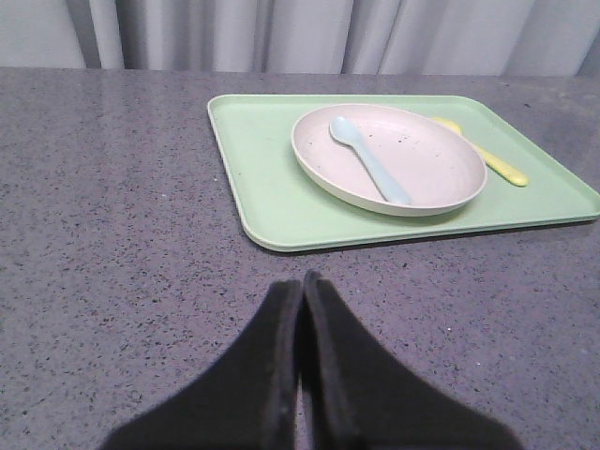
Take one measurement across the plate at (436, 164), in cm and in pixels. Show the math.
Real size ≈ 19.2 cm
Edges: (292, 141), (486, 180)
Size in the image = √((486 − 292)² + (180 − 141)²) = 198 px
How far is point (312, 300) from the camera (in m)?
0.10
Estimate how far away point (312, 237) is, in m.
0.38
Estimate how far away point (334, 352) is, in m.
0.08
